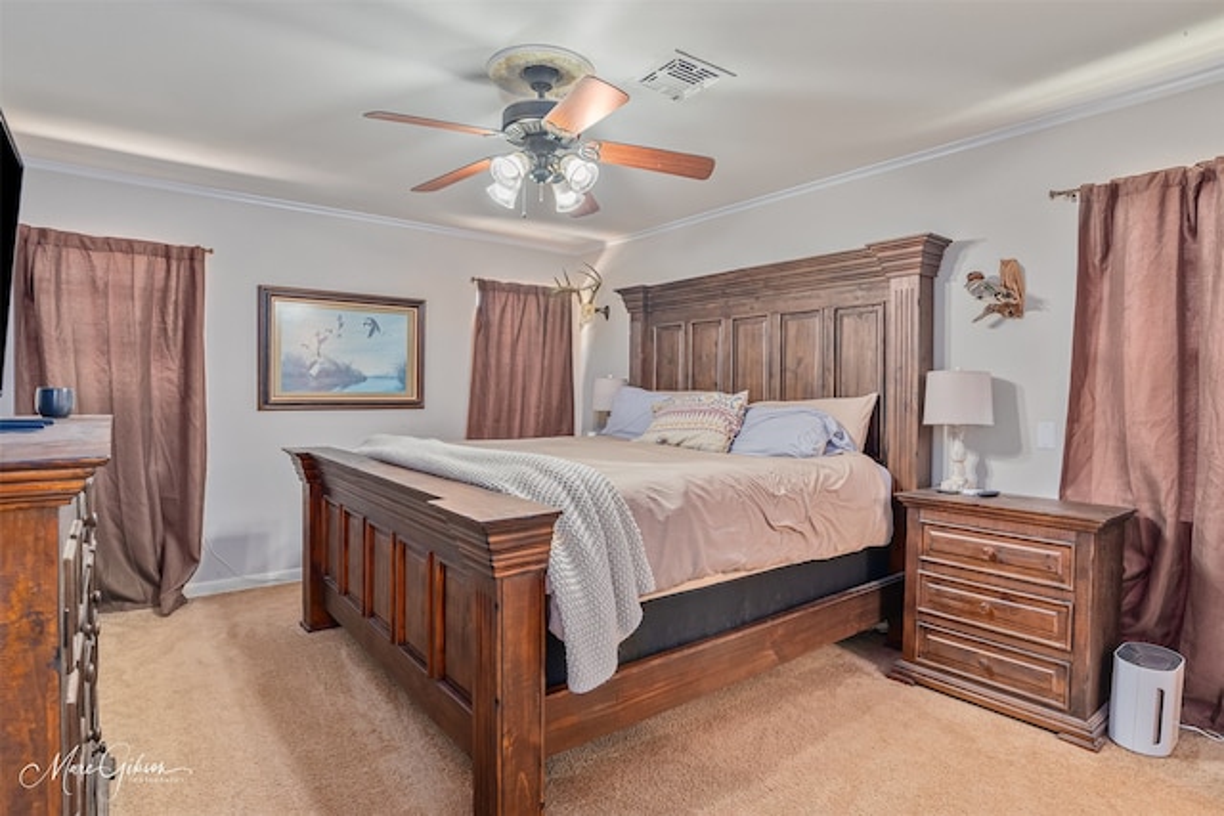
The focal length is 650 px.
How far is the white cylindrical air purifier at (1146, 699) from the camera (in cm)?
227.9
